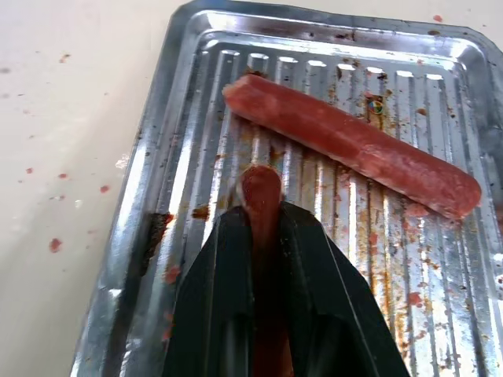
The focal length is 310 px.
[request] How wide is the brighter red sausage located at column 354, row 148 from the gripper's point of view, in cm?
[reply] 1.8 cm
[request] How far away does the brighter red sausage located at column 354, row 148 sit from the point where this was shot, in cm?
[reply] 11.5 cm
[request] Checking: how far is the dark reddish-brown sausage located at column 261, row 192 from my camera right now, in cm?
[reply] 9.7 cm
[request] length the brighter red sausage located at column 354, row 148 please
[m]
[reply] 0.103 m
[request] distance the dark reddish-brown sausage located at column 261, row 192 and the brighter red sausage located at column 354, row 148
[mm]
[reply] 43 mm
